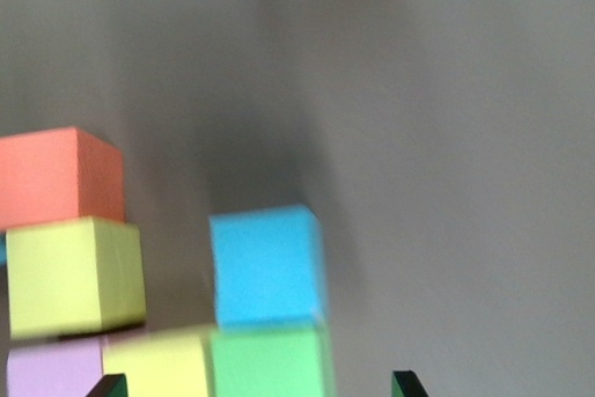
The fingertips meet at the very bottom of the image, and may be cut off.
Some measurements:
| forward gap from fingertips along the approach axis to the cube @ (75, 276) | 10.5 cm |
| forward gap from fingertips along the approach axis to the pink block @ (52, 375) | 9.3 cm |
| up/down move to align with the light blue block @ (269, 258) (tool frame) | up 2.6 cm |
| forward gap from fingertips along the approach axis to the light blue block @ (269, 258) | 8.4 cm |
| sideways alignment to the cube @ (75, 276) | left 11.7 cm |
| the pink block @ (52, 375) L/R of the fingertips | left |
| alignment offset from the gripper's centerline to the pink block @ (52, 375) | left 12.8 cm; down 4.6 cm |
